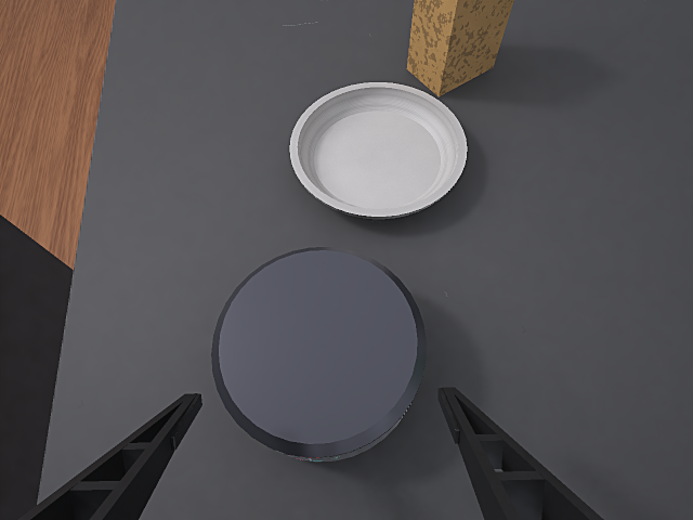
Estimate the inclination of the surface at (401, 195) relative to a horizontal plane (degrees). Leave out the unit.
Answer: 0
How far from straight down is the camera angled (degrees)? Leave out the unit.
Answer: 28
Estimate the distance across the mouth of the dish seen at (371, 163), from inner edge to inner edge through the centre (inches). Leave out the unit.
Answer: 4
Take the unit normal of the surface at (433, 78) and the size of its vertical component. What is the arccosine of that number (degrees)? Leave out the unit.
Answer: 90
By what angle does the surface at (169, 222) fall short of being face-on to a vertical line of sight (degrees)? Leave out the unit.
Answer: 0
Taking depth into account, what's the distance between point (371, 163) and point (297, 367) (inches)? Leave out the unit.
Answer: 5
